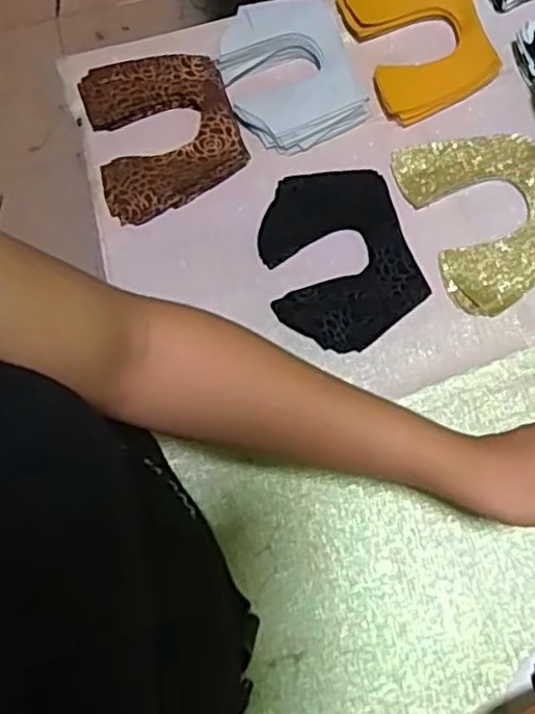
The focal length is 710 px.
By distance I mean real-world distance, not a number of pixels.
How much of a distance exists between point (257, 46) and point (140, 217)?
0.20 m

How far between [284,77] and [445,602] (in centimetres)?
49.3

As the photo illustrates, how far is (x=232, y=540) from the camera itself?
589 mm

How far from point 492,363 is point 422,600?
0.18 m

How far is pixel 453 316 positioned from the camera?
60.0 centimetres

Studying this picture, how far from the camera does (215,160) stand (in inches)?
25.31

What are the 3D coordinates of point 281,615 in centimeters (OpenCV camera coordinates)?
(1.4, 17.5, 56.6)

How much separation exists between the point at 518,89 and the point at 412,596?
463 mm

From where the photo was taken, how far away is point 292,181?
626 mm

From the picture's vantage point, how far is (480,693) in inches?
21.12

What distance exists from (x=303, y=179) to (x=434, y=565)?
330 millimetres

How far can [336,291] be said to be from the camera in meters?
0.60

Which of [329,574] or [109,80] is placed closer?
[329,574]

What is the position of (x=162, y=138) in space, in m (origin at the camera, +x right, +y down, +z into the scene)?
(-0.107, -0.222, 0.703)

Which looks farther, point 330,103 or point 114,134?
point 114,134

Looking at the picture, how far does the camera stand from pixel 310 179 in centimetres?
62.7

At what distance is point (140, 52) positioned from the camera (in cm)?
68.8

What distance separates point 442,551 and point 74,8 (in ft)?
5.39

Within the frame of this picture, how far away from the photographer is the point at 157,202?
0.64 m

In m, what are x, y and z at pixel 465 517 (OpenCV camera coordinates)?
(0.153, 0.116, 0.567)

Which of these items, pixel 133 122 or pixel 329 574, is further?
pixel 133 122
